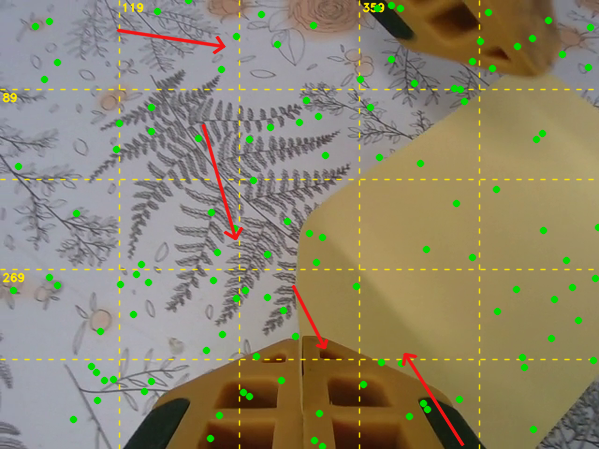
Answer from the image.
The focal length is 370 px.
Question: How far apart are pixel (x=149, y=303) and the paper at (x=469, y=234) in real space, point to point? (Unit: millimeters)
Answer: 123 mm

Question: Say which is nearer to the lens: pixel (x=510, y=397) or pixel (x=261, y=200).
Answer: Pixel (x=510, y=397)

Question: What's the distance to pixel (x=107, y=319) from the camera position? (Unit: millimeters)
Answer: 139 mm

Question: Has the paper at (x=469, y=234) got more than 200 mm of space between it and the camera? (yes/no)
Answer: No

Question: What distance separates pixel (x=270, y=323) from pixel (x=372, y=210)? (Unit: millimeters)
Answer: 58 mm

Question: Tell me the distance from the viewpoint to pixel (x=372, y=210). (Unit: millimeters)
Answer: 146 mm

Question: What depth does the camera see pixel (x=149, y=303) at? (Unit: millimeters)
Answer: 140 mm

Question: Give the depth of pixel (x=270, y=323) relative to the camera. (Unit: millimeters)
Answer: 135 mm

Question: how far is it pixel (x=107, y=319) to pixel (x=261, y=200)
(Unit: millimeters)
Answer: 75 mm

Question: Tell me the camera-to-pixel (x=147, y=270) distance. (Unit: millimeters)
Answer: 145 mm

